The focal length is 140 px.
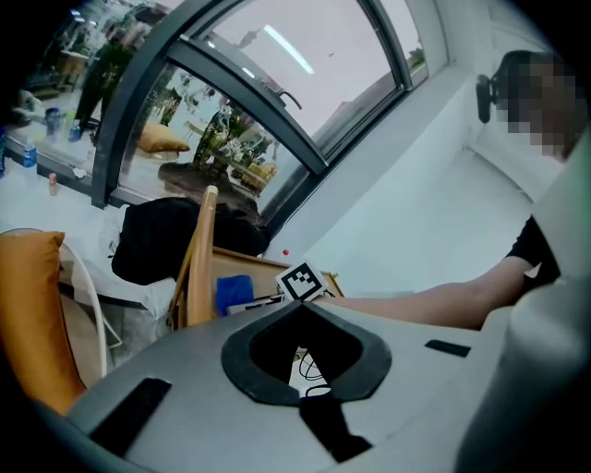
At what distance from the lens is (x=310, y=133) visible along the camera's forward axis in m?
0.58

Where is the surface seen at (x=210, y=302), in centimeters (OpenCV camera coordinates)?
(-10.0, 7.8, 13.5)

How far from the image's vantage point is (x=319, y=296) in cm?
22.0

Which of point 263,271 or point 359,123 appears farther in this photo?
point 359,123

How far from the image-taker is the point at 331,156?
67.1 centimetres

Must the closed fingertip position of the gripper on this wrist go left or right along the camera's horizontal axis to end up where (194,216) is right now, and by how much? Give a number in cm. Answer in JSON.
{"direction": "left", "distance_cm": 34.5}

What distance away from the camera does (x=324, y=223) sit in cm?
66.3

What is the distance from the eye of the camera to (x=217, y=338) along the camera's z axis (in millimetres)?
53

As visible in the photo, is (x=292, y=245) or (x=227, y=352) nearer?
(x=227, y=352)

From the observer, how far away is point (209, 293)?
14.0 centimetres

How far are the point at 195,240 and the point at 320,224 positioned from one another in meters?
0.57

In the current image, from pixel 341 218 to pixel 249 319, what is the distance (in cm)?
60.1

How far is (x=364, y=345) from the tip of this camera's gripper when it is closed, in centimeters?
6.5

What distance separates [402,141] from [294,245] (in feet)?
2.49

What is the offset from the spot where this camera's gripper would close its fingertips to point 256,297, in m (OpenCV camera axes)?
(-0.115, 0.108, 0.226)

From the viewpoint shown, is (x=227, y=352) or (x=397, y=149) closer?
(x=227, y=352)

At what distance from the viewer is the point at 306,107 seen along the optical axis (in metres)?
0.48

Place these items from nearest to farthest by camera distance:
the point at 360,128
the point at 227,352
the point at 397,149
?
the point at 227,352 → the point at 397,149 → the point at 360,128

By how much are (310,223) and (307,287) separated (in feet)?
1.70

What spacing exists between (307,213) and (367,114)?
0.66m

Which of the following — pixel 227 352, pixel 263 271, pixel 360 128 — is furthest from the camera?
pixel 360 128

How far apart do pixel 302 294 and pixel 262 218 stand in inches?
32.04

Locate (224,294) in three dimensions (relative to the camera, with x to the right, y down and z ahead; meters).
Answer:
(-0.144, 0.118, 0.247)

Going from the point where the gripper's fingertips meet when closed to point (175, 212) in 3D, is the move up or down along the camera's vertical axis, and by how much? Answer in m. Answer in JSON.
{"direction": "up", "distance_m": 0.128}

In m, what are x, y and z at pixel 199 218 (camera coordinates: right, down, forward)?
(-0.156, -0.026, 0.196)

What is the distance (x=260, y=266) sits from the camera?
421mm

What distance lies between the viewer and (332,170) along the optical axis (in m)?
0.69
